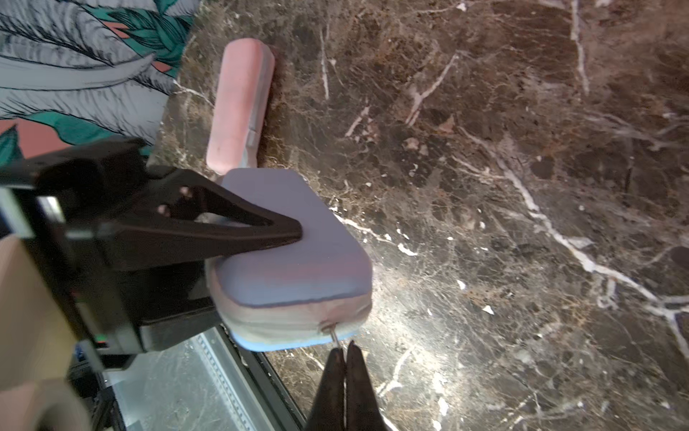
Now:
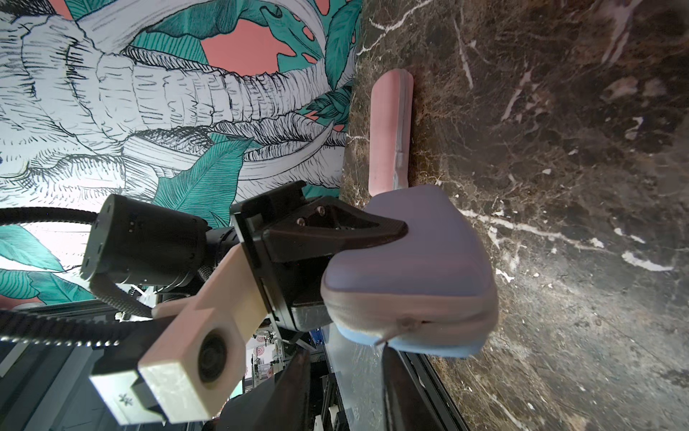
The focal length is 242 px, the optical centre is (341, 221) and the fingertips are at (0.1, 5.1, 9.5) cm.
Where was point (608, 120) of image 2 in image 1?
[403, 161]
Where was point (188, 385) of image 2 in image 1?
out of view
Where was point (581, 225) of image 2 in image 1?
[382, 225]
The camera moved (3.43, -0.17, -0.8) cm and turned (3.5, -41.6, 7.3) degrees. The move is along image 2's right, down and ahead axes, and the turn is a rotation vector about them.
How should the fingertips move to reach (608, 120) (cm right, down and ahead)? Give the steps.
In image 1: (403, 161)
Lens distortion: small
Corrected for the turn = (403, 161) rotated by (-3.5, 41.6, -7.3) degrees = (675, 113)
Disparity in x = 675 − 608 = 67 px
Pixels from centre = 675 − 341 = 334 px
Depth = (focal length × move right − pixels from centre × move ahead) / disparity = (242 × 3.43 − 334 × (-0.8)) / 67 = (830.06 − (-267.2)) / 67 = 1097.26 / 67 = 16.4 cm
Right of the camera ≈ 18.2 cm
Down from the camera ≈ -6.4 cm
From the fingertips = (right, down, depth) − fingertips = (18.2, -6.4, 16.4) − (0.1, 5.1, 9.5) = (18.1, -11.5, 6.9) cm
Between the fingers? no
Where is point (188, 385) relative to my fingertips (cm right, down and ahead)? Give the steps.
In image 1: out of view, so can't triangulate
Depth by eye ≈ 9.1 cm
Right of the camera ≈ -5.8 cm
Down from the camera ≈ 5.7 cm
From the fingertips = (right, down, depth) − fingertips = (-5.8, 5.7, 9.1) − (0.1, 5.1, 9.5) = (-5.9, 0.6, -0.4) cm
Between the fingers? no
